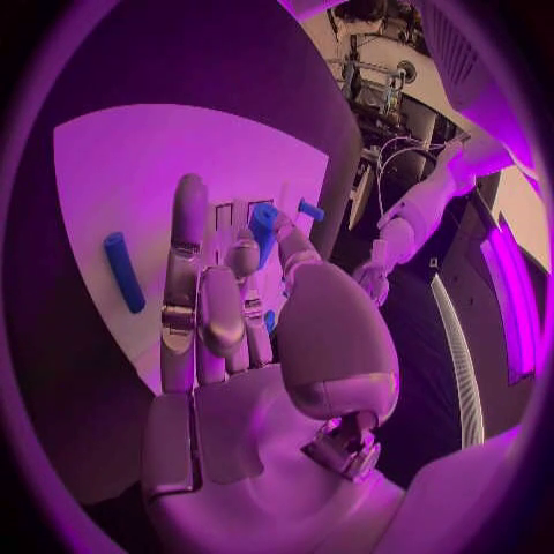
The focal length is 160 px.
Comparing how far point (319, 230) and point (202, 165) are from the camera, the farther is point (319, 230).
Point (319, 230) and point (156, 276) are 40 centimetres apart.
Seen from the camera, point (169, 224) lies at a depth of 11 centimetres.
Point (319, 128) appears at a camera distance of 22 centimetres.
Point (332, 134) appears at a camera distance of 26 centimetres.
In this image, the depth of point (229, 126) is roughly 11 centimetres.
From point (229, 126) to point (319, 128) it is 19 centimetres.
